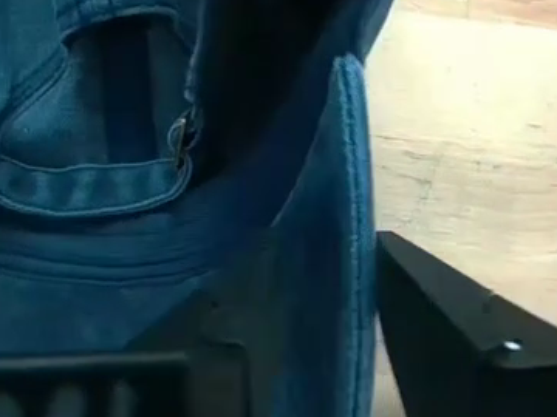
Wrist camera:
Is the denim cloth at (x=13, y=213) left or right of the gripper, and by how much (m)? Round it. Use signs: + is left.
0.09
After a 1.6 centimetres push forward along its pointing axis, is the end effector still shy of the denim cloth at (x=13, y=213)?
Yes.
